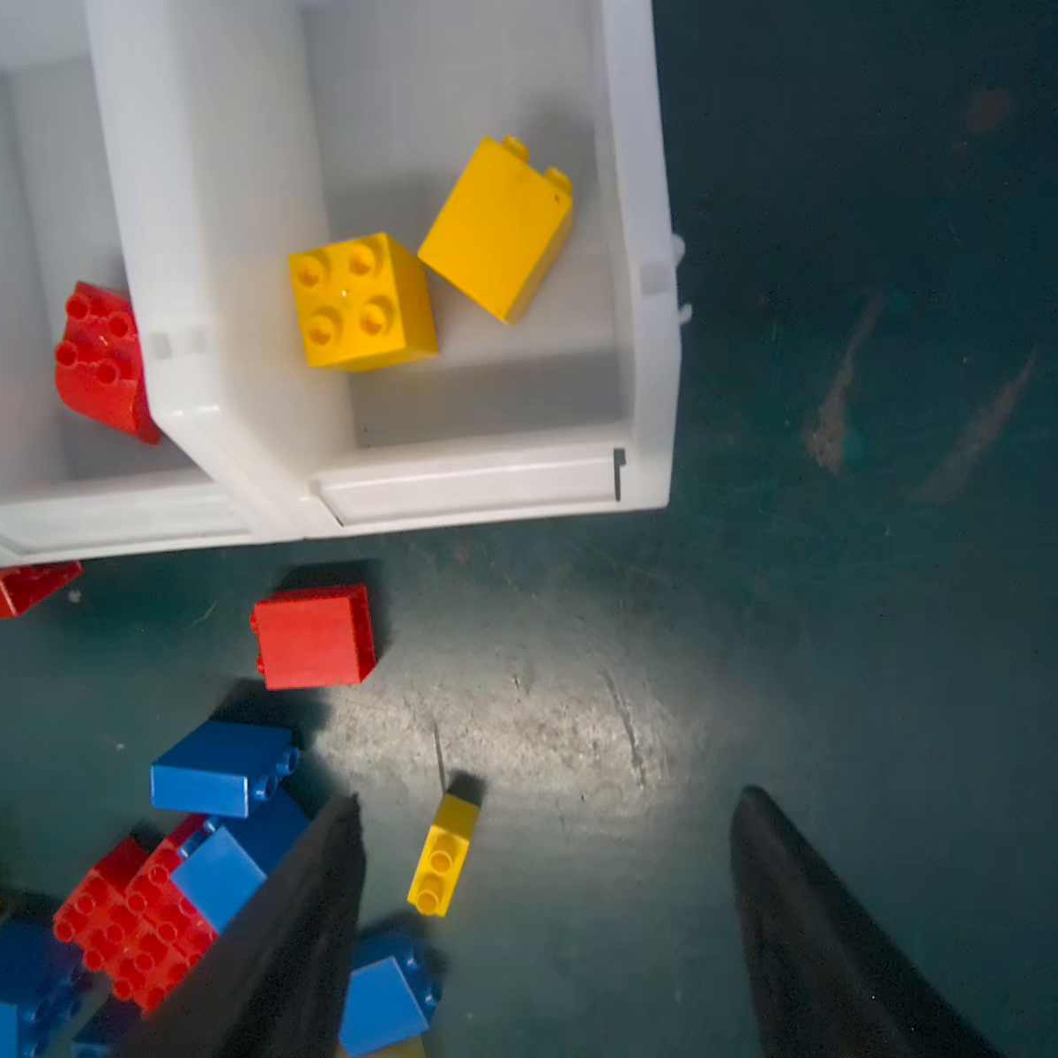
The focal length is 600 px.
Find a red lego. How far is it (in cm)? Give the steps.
Position in the image: (309, 626)
Opposite edges: (259, 643), (371, 633)
Apparent span = √((371 − 259)² + (643 − 633)²) = 112 px
Actual span ≈ 4.2 cm
Depth = focal length × actual span / apparent span = 600 × 4.2 / 112 = 22.5 cm
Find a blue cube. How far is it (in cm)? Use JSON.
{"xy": [10, 994], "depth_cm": 24.1}
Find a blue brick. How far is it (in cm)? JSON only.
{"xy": [221, 773], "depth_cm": 21.4}
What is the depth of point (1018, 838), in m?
0.215
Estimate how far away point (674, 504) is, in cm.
21.4
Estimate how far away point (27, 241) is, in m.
0.223
